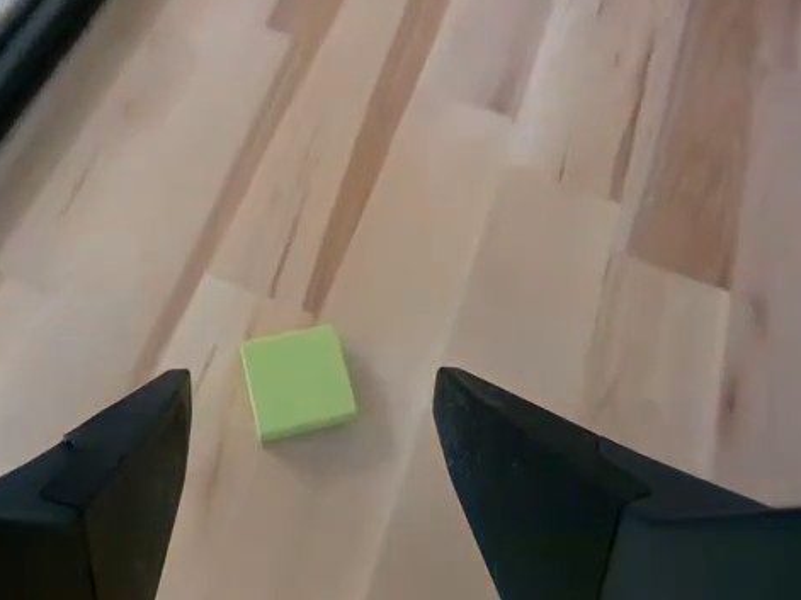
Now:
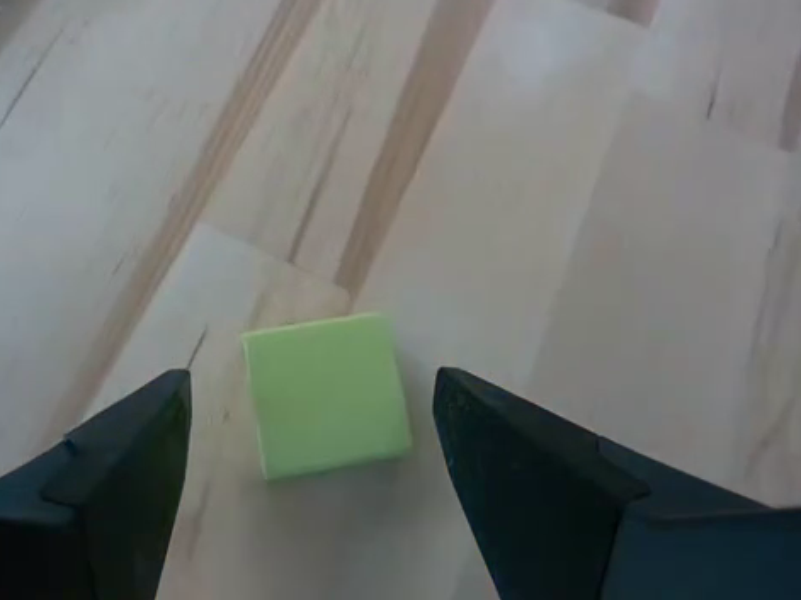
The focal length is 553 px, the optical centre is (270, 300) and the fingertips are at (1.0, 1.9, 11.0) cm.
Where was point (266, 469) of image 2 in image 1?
[260, 434]
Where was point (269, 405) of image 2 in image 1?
[261, 390]
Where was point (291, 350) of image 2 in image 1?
[274, 353]
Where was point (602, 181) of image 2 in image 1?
[487, 230]
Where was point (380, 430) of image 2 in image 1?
[335, 401]
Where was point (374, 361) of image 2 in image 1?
[329, 356]
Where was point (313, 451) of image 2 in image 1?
[291, 416]
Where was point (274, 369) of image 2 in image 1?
[263, 365]
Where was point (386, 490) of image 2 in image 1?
[344, 446]
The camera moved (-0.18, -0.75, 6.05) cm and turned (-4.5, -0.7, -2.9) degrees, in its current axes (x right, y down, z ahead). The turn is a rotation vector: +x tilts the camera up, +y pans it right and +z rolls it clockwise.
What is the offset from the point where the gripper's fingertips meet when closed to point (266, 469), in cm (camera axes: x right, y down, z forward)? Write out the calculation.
Same point in image 1: (260, 434)
Lens distortion: small
Without the rotation = (260, 434) rotated by (4.5, 0.7, 2.9) degrees = (261, 388)
Shift in y = 388 - 469 = -81 px
Pixels from centre = 388 - 300 = 88 px
Depth = (focal length × move down - pixels from centre × move ahead) / shift = (553 × (-0.75) - 88 × 6.05) / (-81) = (-414.75 - 532.4) / (-81) = -947.15 / (-81) = 11.7 cm
Right of the camera = (x - centre x) × depth / focal length = (266 - 270) × 11.7 / 553 = -0.1 cm
Down from the camera = (y - centre y) × depth / focal length = (469 - 300) × 11.7 / 553 = 3.6 cm
Offset = (right, down, depth) - fingertips = (-0.1, 3.6, 11.7) - (1.0, 1.9, 11.0) = (-1.1, 1.7, 0.7) cm
Between the fingers? no
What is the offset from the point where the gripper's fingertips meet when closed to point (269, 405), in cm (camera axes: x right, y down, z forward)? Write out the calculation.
Same point in image 1: (261, 390)
Lens distortion: small
Without the rotation = (261, 390) rotated by (4.5, 0.7, 2.9) degrees = (264, 346)
Shift in y = 346 - 405 = -59 px
Pixels from centre = 346 - 300 = 46 px
Depth = (focal length × move down - pixels from centre × move ahead) / shift = (553 × (-0.75) - 46 × 6.05) / (-59) = (-414.75 - 278.3) / (-59) = -693.05 / (-59) = 11.7 cm
Right of the camera = (x - centre x) × depth / focal length = (269 - 270) × 11.7 / 553 = 0.0 cm
Down from the camera = (y - centre y) × depth / focal length = (405 - 300) × 11.7 / 553 = 2.2 cm
Offset = (right, down, depth) - fingertips = (0.0, 2.2, 11.7) - (1.0, 1.9, 11.0) = (-1.0, 0.3, 0.7) cm
Between the fingers? maybe
